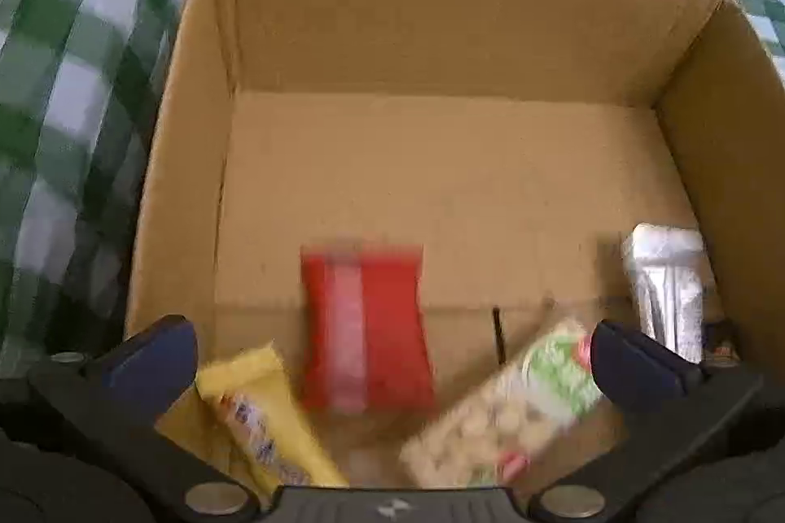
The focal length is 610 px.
Input: The location of the silver packet at (664, 284): how do I move the yellow packet at (260, 422) there, using the camera's left/right, up/down and forward/back?
[1] left 18.4 cm; up 4.2 cm; forward 5.9 cm
[2] right 18.4 cm; down 4.2 cm; forward 5.9 cm
[3] left 18.4 cm; down 4.2 cm; forward 5.9 cm
[4] right 18.4 cm; up 4.2 cm; forward 5.9 cm
Output: 4
Input: To end up at the yellow packet at (260, 422), should the green-and-white packet at (509, 406) be nudged left or right?
[1] right
[2] left
Output: 2
Input: Is the blurred red packet at (364, 333) skinnier than 3 cm?
[1] Yes
[2] No
Output: 2
Input: Using the green-and-white packet at (509, 406) as the anchor, which vertical direction in the image is the silver packet at (664, 284)? Choose up or down.
[1] up
[2] down
Output: 1
Input: The green-and-white packet at (509, 406) stays put; if you carried the blurred red packet at (364, 333) there, would you move it right or left across the image?
[1] right
[2] left
Output: 1
